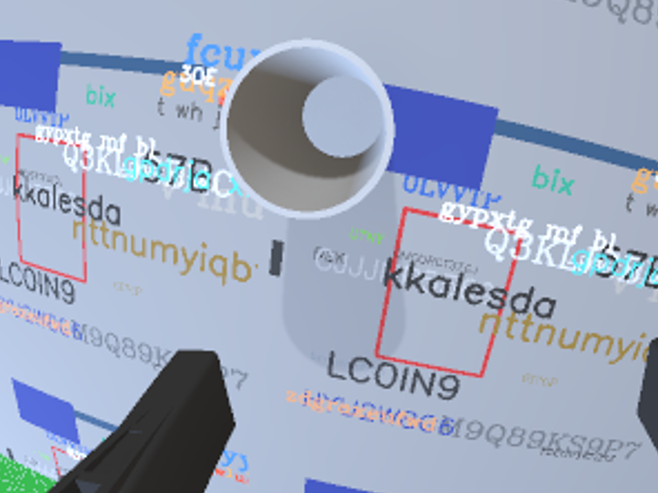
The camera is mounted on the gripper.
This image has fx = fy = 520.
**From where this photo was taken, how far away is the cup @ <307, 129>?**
273 millimeters

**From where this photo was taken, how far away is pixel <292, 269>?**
305 millimeters

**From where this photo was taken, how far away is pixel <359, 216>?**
286 millimeters

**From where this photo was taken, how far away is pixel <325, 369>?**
321 millimeters

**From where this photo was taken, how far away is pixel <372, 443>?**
333 millimeters

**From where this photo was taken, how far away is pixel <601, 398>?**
289 millimeters

